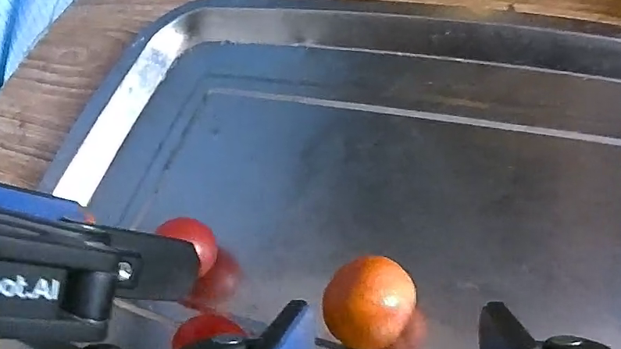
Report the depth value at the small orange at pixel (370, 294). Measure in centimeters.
I'd say 17 cm.
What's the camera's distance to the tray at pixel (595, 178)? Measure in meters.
It's about 0.21 m away.
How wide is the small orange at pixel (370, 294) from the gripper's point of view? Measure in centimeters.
3 cm or so.
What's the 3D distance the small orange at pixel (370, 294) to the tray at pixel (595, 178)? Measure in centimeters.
That's roughly 10 cm.
